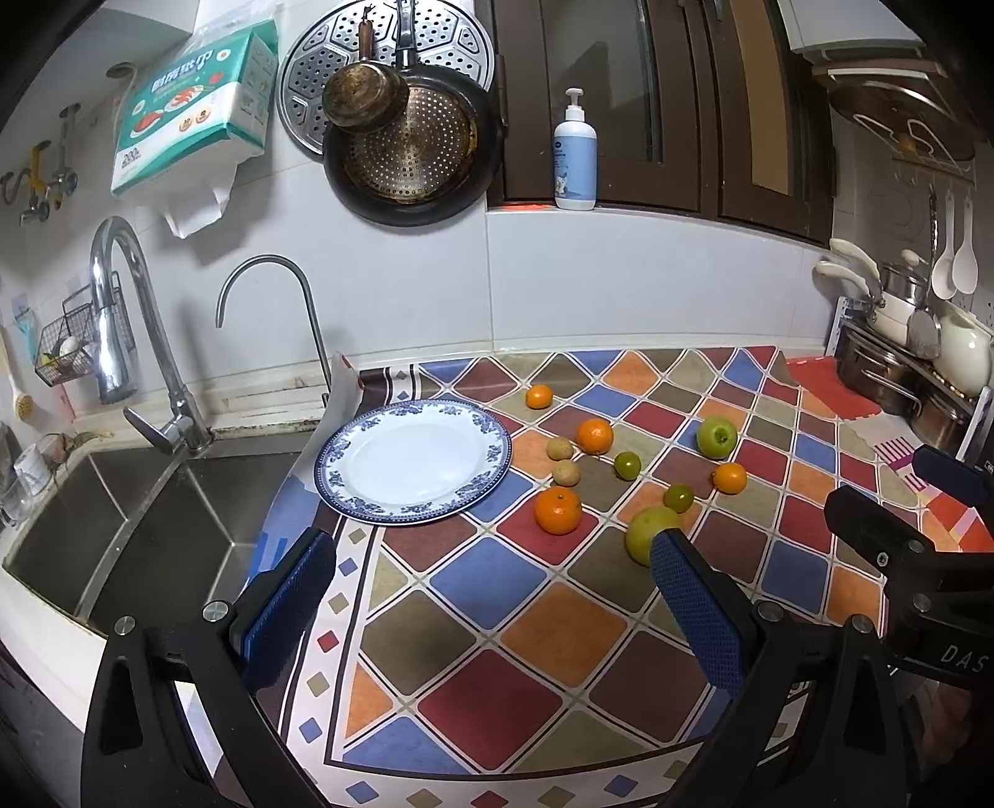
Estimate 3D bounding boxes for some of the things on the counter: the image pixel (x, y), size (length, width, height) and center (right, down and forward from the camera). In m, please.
1. orange tangerine: [558, 511]; [0.040, 0.028, 0.033]; [0.052, 0.094, 0.313] m

